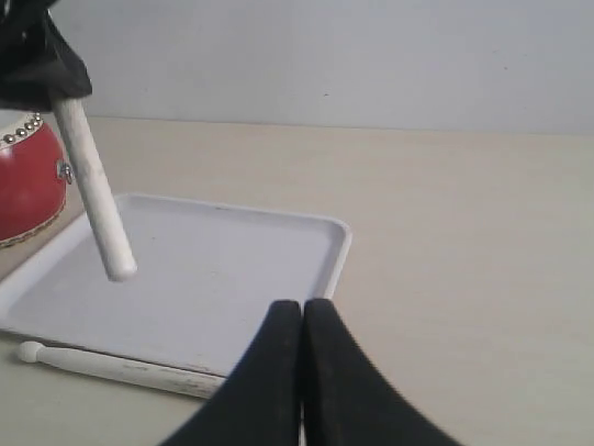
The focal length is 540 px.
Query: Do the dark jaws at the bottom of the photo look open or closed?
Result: Closed, or nearly so
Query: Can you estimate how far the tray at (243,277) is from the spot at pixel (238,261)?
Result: 20 mm
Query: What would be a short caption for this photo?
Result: Two pale sticks, a tray and a studded drum-like object
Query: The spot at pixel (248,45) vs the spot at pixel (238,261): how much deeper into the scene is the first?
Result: 181 mm
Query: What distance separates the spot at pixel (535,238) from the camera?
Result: 471 mm
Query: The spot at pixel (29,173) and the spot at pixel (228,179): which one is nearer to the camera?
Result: the spot at pixel (29,173)
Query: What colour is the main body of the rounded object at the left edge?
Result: Red
